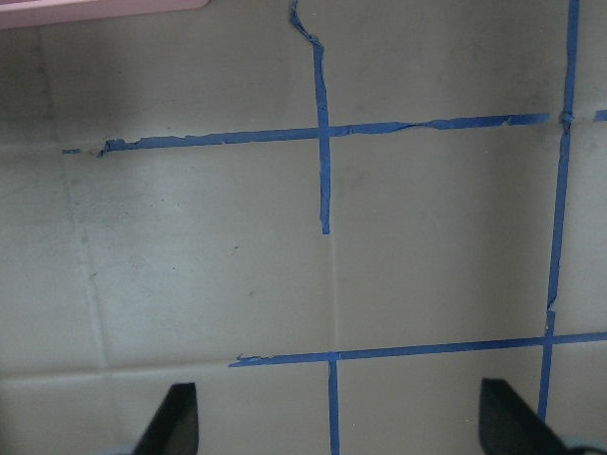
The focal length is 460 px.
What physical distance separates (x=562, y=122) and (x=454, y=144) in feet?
0.352

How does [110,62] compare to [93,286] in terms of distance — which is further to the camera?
[93,286]

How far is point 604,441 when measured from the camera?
0.549 metres

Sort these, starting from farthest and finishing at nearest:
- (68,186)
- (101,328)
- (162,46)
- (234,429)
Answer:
1. (234,429)
2. (101,328)
3. (68,186)
4. (162,46)

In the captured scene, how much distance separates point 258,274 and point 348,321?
110 mm

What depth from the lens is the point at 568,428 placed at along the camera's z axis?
0.543m

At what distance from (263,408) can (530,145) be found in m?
0.395

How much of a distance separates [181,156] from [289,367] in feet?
0.827

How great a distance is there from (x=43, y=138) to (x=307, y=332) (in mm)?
325

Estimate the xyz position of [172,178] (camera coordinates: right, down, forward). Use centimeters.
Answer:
(-12.8, -4.8, 45.2)

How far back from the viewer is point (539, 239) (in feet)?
1.582

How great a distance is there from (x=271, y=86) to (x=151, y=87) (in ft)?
0.364

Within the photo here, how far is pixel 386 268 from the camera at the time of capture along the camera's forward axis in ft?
1.587

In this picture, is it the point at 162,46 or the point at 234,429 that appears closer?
the point at 162,46

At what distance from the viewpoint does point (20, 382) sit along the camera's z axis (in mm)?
500

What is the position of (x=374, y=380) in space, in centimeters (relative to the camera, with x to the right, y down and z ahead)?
(7.9, 17.0, 51.6)

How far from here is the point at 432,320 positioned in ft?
1.642

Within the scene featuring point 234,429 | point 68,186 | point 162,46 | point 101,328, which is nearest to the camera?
point 162,46

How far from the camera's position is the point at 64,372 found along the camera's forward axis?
0.499 meters

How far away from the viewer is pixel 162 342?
0.495 meters

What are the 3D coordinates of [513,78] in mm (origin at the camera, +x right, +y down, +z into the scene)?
(200, -142, 440)

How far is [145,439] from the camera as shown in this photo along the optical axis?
0.368 ft

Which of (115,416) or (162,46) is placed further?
(115,416)
